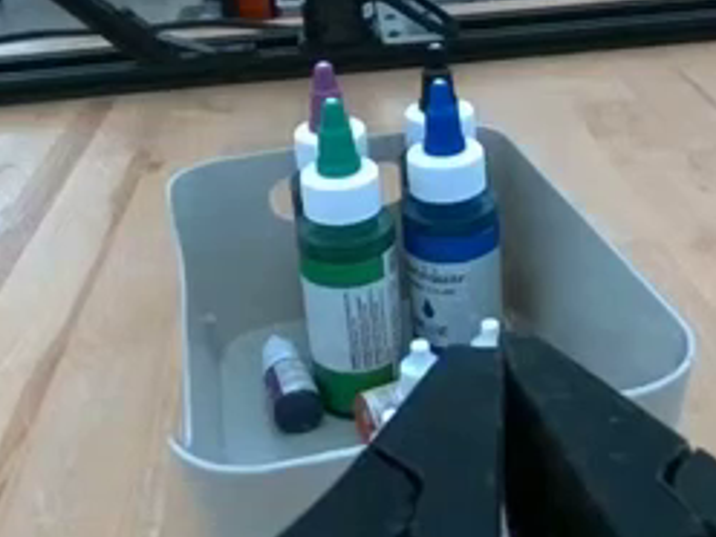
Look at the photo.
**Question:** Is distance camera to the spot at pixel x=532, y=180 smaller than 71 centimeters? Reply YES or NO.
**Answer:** YES

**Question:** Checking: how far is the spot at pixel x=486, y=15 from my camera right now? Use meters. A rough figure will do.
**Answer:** Approximately 0.77 meters

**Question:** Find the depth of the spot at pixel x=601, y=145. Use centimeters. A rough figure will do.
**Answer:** Approximately 56 centimeters

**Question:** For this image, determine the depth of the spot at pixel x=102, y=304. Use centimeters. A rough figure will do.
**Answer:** Approximately 46 centimeters

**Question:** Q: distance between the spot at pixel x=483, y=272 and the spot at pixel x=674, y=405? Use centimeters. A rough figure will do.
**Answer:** Approximately 11 centimeters

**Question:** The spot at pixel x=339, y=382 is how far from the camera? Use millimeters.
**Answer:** Approximately 348 millimeters

